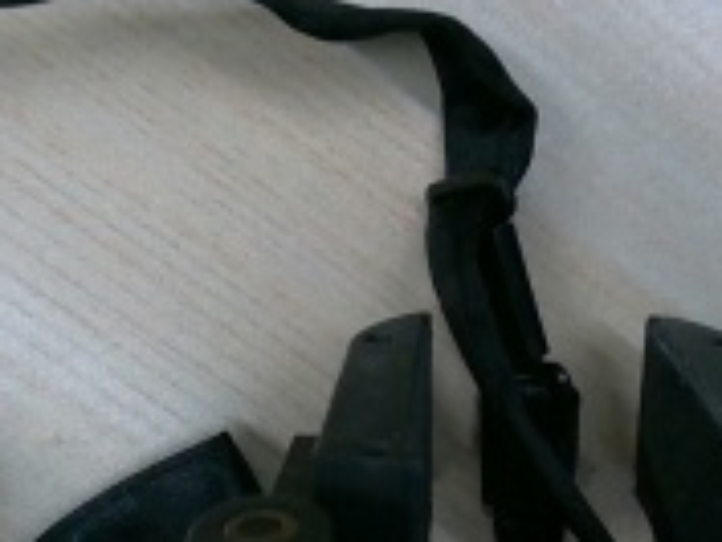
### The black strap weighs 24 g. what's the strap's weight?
24 g

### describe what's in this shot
A blurry close-up of a black fabric strap with a slider and clip lying on a pale streaked surface, with dark gripper parts along the bottom edge.

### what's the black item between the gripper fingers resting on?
a pale, streaky surface

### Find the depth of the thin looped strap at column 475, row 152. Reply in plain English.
About 4.4 inches.

